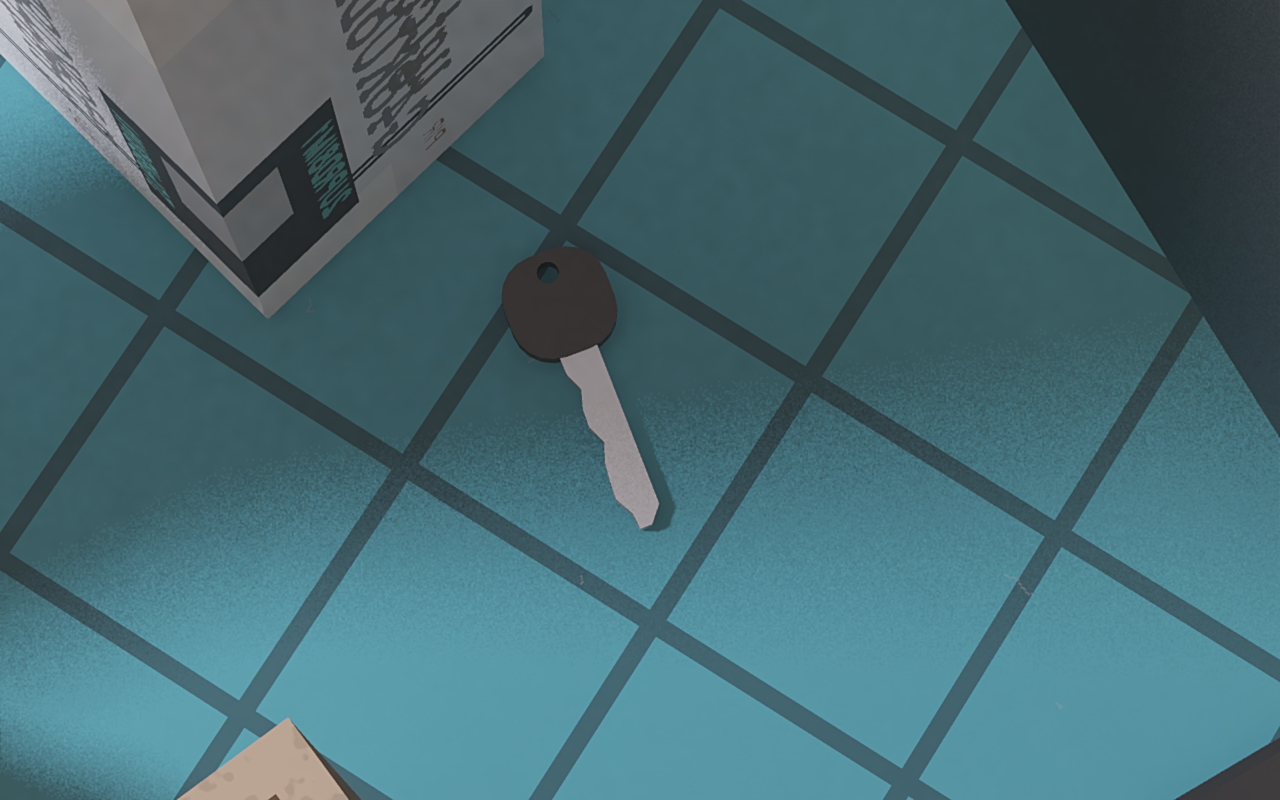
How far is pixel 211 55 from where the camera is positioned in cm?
44.3

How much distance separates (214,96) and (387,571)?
0.133 m

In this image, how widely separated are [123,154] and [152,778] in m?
0.108

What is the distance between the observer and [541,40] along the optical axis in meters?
0.576

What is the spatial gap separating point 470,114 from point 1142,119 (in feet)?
0.505

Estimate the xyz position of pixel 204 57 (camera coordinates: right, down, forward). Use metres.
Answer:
(-0.060, -0.047, 0.441)

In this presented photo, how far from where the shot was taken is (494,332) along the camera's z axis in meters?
0.576

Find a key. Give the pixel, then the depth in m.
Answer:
(574, 341), 0.572 m

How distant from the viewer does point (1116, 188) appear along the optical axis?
1.911 ft

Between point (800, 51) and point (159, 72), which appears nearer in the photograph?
point (159, 72)

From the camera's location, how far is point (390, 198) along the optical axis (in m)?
0.577

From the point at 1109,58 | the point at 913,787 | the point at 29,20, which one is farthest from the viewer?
the point at 913,787

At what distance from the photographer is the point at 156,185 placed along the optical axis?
0.547m

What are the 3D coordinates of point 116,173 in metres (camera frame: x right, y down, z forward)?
(-0.095, -0.041, 0.581)

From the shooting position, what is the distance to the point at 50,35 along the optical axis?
498 mm

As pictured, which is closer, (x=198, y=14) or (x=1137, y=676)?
(x=198, y=14)

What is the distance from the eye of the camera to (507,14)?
0.545m
